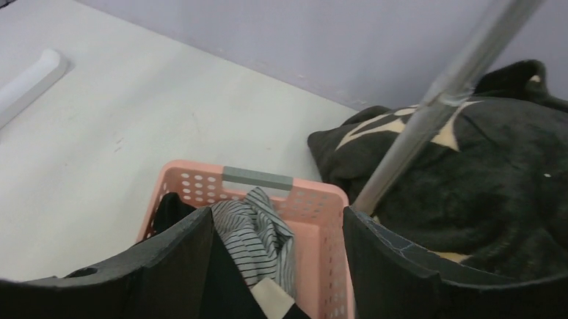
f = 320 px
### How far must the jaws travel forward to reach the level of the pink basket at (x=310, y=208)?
13.7 centimetres.

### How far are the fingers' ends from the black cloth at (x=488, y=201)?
20.5 centimetres.

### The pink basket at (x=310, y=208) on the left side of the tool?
No.

